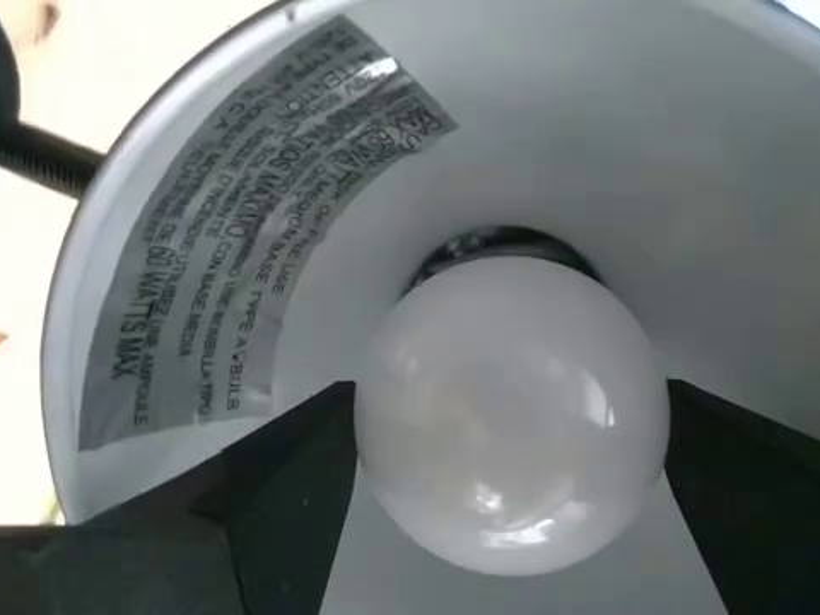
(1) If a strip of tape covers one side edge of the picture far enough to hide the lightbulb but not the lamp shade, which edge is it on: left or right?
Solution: Right.
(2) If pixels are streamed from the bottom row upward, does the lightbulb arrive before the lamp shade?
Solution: Yes.
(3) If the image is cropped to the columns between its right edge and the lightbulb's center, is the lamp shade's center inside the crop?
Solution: No.
